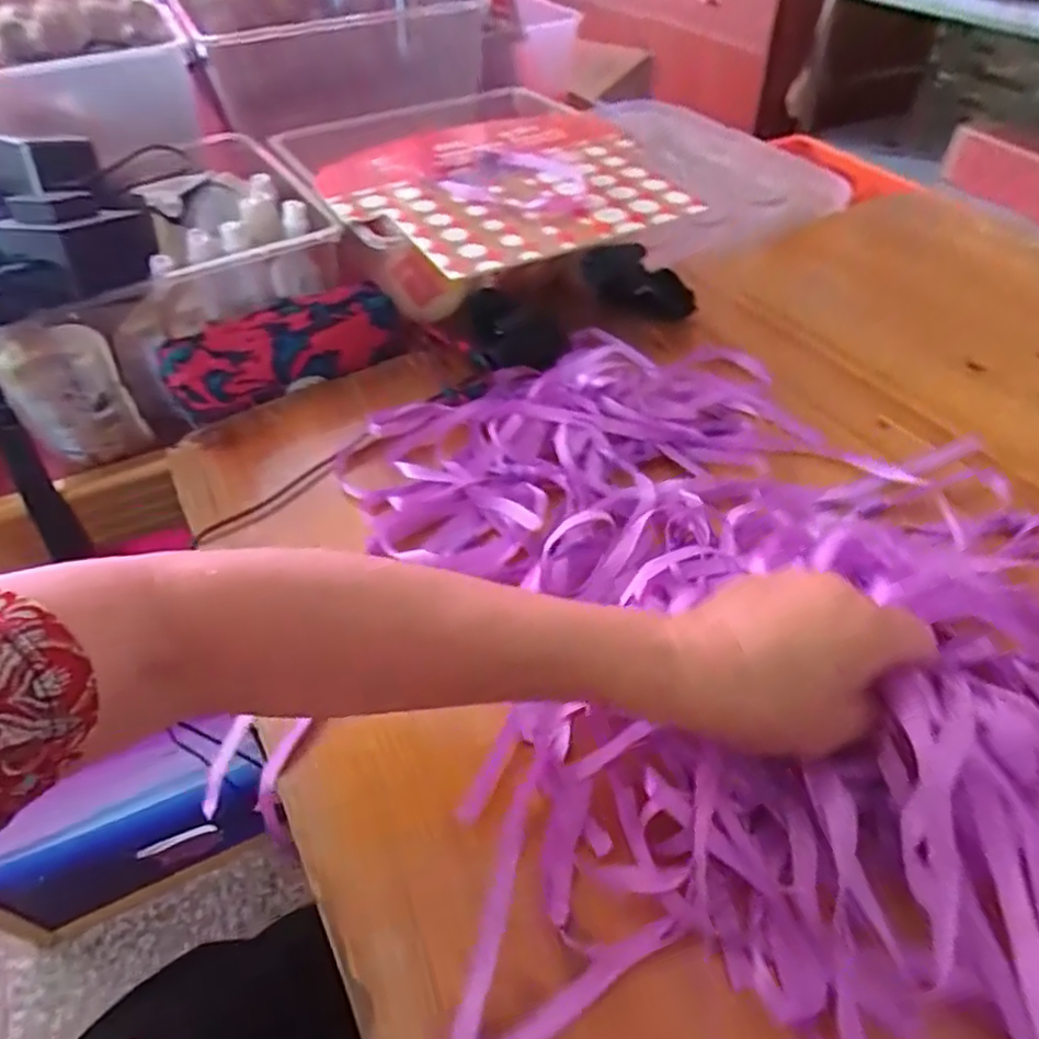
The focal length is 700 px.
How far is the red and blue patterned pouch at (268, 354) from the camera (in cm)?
54.5
